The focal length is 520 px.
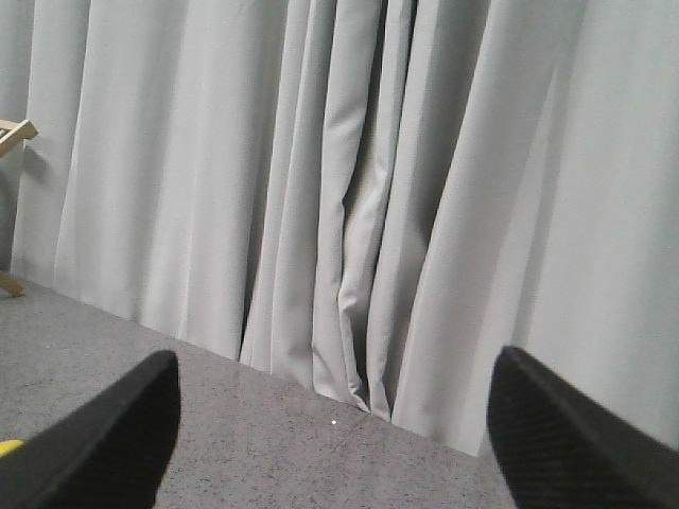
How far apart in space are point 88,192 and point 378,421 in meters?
0.56

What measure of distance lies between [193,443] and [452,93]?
0.47 m

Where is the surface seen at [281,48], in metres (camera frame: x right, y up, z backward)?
(-0.082, 0.261, -0.699)

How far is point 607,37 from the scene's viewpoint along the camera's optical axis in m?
0.54

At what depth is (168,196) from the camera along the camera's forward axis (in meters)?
0.80

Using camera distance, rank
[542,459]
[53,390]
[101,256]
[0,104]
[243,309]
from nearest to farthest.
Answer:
[542,459] < [53,390] < [243,309] < [101,256] < [0,104]

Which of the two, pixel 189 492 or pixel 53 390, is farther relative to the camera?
pixel 53 390

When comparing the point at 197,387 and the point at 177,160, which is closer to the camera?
the point at 197,387

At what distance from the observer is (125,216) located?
2.631 ft

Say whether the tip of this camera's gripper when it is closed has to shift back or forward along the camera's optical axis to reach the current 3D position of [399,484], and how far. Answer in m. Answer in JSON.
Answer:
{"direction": "forward", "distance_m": 0.406}

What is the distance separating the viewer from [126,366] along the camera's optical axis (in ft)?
2.21

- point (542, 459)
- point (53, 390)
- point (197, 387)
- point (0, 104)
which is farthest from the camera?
point (0, 104)

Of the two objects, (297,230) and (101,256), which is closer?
(297,230)

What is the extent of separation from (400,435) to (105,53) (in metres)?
0.67

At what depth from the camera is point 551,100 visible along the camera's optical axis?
1.872 ft

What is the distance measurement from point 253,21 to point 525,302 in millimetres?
487

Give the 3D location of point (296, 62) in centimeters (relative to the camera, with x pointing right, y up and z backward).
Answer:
(-5.6, 21.9, -63.1)

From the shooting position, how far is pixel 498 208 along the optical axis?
1.919ft

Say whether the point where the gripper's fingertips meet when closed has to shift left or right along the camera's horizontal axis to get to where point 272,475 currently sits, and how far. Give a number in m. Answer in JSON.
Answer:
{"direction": "left", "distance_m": 0.069}

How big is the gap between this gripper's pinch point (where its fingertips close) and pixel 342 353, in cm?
54.3

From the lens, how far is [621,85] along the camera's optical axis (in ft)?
1.74

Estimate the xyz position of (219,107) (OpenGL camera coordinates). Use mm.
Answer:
(-165, 181, -696)

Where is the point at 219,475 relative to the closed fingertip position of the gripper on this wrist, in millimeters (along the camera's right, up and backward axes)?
(-117, -187, -376)

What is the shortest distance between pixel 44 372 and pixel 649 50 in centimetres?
74.8

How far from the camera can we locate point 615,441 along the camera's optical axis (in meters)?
0.08

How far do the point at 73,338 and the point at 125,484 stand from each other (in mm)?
726

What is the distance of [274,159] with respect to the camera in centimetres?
66.1
